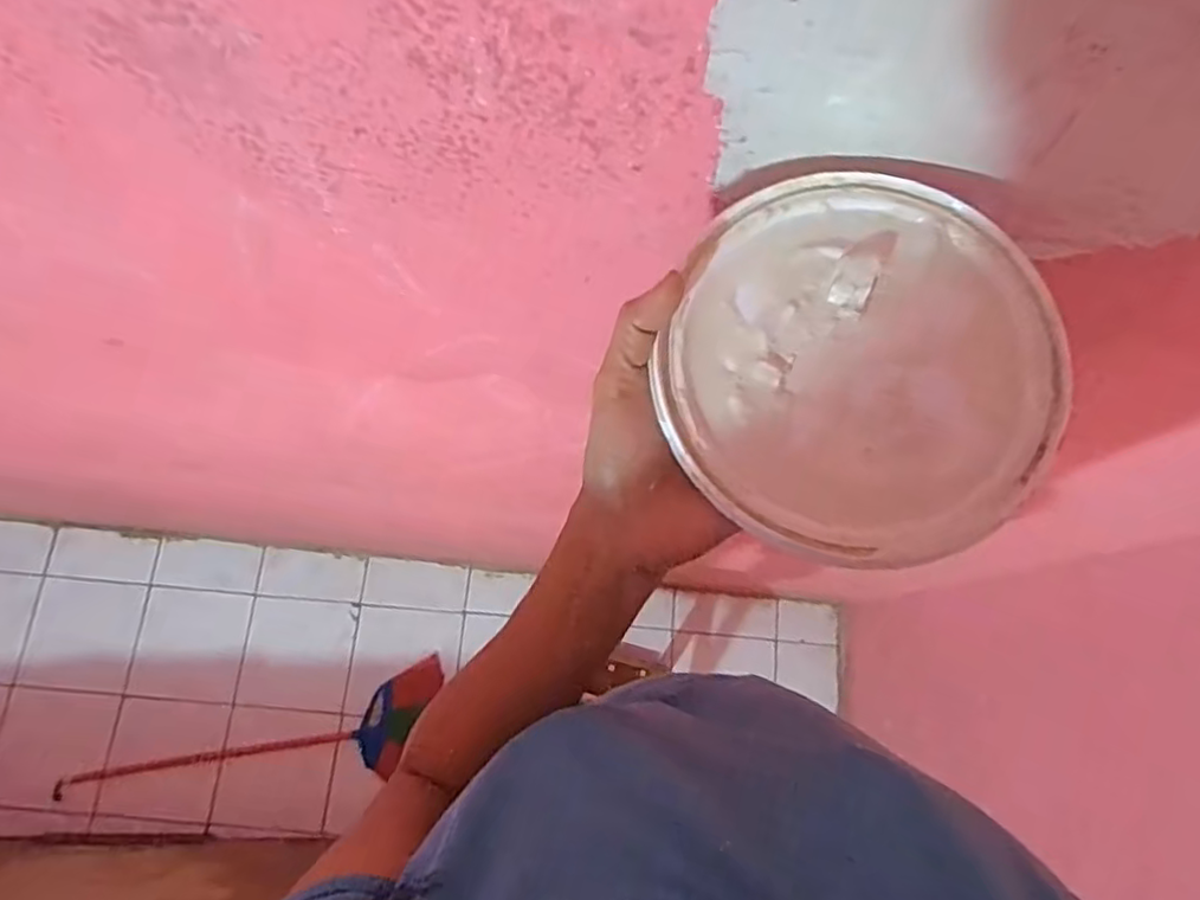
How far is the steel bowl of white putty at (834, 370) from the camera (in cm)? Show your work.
Opposite edges: (649, 370), (1072, 370)
Physical size ≈ 18.8 cm
Apparent size = 1072 − 649 = 423 px
Focal length ≈ 730 px
Distance from the camera = focal length × physical size / apparent size = 730 × 18.8 / 423 = 32.4 cm
